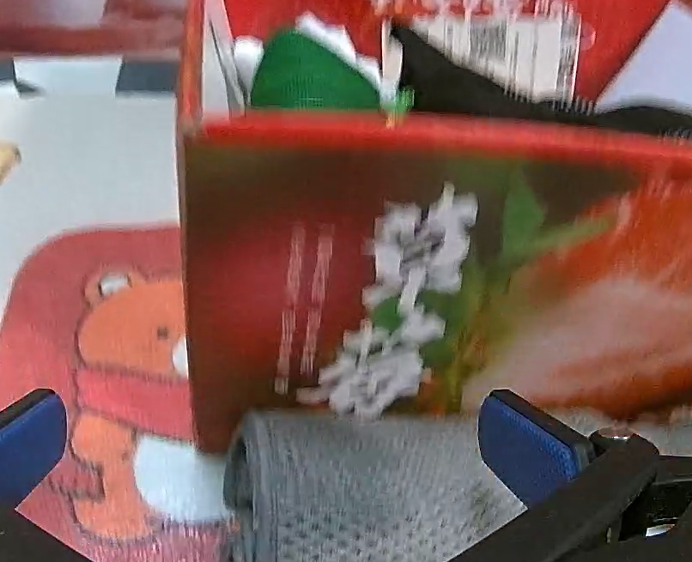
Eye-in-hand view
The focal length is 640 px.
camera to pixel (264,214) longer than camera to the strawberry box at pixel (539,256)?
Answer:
no
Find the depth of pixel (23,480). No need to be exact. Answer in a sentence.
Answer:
I'd estimate 108 mm.
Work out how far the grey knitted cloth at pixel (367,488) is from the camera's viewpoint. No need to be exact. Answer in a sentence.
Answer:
The camera is 165 mm from the grey knitted cloth at pixel (367,488).
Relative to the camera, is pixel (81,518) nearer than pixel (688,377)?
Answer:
yes
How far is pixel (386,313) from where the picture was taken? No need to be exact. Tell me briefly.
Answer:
About 176 mm.
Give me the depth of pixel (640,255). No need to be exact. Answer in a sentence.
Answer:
The depth is 177 mm.
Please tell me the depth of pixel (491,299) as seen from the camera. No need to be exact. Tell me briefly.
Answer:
Depth: 178 mm.
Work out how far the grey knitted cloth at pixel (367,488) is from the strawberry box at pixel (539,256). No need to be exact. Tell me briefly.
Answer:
Just about 77 mm.
